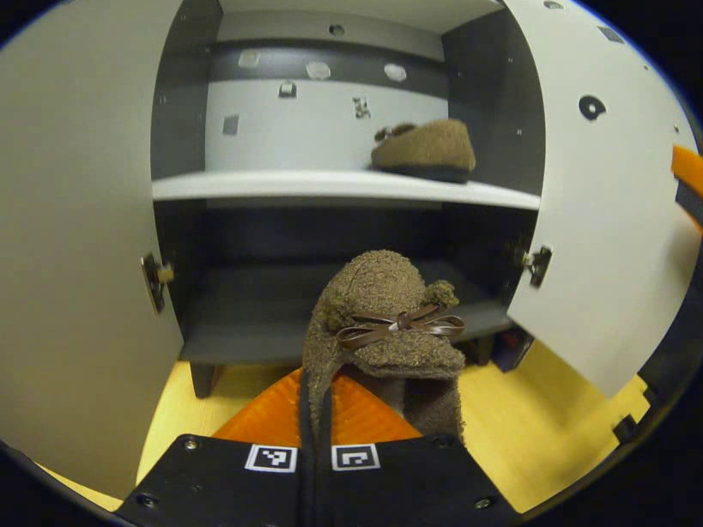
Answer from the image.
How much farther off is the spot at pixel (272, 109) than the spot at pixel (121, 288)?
Approx. 25.2 centimeters.
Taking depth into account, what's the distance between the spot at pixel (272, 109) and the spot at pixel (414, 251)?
Approx. 42.2 centimeters.
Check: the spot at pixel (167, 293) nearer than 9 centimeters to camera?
Nope.
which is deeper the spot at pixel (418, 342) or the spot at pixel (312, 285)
The spot at pixel (312, 285).
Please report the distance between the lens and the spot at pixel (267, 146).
Approx. 43.3 centimeters.
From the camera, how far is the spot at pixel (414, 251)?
Approx. 56.9 centimeters.
